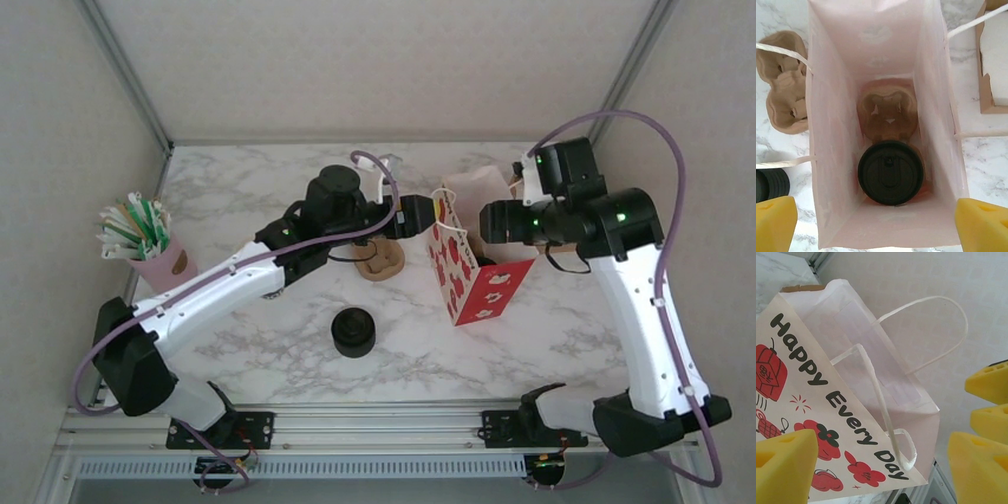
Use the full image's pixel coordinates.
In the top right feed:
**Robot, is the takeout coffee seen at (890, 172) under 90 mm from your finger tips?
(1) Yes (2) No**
2

